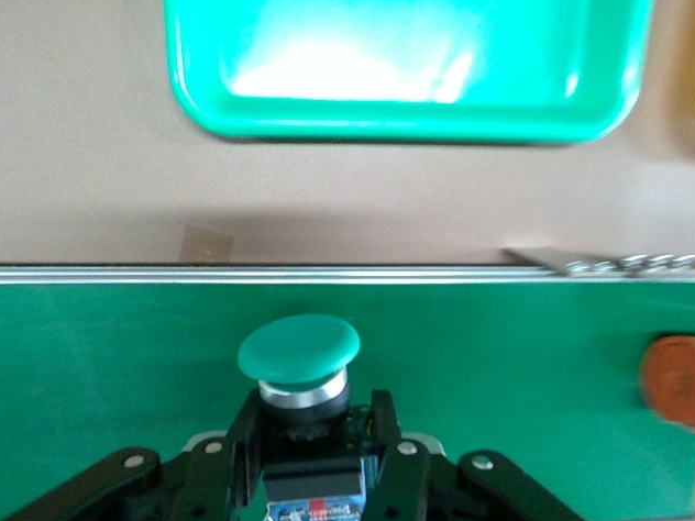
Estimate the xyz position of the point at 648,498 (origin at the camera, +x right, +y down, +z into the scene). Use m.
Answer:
(0.177, 0.140, 0.247)

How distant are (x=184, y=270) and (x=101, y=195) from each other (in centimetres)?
9.0

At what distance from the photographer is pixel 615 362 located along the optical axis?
0.22 meters

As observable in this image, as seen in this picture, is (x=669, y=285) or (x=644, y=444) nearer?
(x=669, y=285)

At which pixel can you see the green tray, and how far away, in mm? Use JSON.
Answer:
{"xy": [327, 119], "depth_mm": 226}

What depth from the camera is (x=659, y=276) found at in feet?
0.70

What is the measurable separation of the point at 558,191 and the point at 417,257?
0.329ft

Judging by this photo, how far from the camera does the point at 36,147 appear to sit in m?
0.24

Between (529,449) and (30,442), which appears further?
(529,449)

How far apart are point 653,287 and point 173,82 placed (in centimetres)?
26.6

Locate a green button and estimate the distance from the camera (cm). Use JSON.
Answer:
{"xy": [300, 365], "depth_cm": 13.4}

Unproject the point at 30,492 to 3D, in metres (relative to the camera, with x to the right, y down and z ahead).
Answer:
(-0.153, 0.112, 0.204)

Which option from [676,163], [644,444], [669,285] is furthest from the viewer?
[676,163]

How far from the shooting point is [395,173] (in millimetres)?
259

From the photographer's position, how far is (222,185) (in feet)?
0.82

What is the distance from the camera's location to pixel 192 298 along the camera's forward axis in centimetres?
19.1

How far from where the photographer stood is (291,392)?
0.13 meters

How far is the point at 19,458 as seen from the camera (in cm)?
20.0

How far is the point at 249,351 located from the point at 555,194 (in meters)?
0.22
